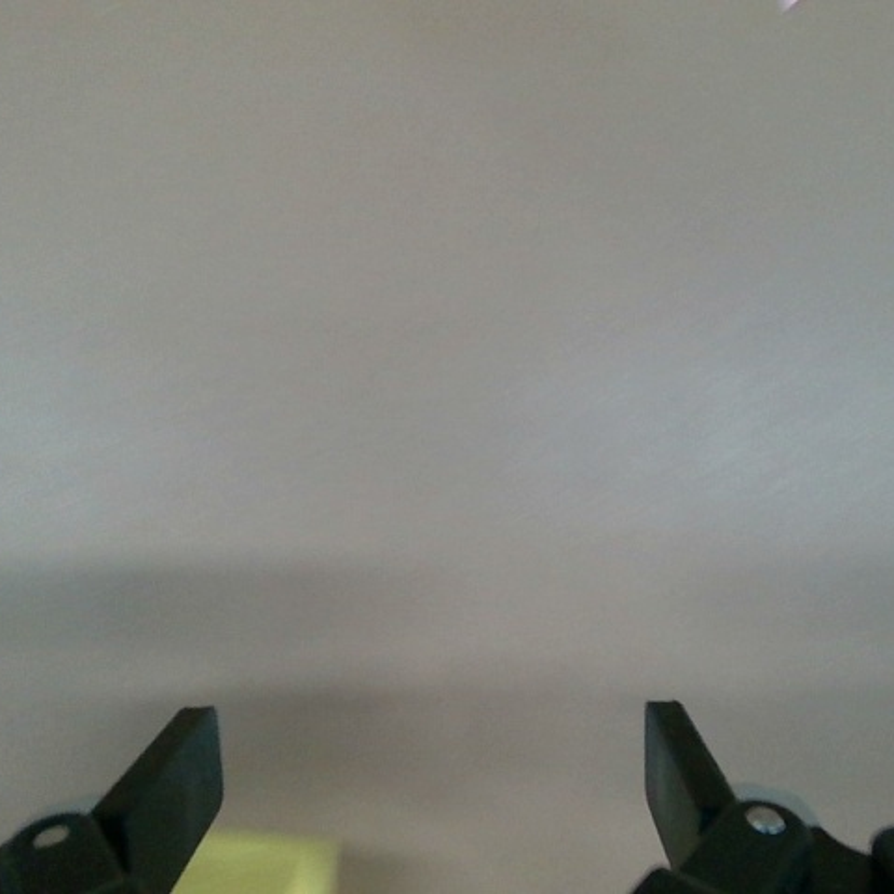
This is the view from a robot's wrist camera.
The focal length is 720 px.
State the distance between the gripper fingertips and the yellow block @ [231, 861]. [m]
0.154 m
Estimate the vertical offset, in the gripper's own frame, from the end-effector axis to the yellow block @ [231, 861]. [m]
0.101 m down
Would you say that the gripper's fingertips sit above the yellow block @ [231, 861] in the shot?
yes
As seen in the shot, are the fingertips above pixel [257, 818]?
yes
